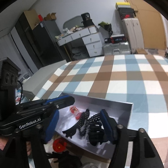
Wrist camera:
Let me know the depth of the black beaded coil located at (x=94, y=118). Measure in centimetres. 17.2 cm
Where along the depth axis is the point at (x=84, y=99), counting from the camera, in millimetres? 183 mm
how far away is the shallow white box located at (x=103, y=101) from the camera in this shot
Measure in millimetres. 149 mm
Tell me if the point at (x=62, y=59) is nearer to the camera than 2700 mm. yep
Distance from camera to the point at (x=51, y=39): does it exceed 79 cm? yep
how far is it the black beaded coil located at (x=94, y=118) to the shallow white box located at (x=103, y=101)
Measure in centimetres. 5.4 cm
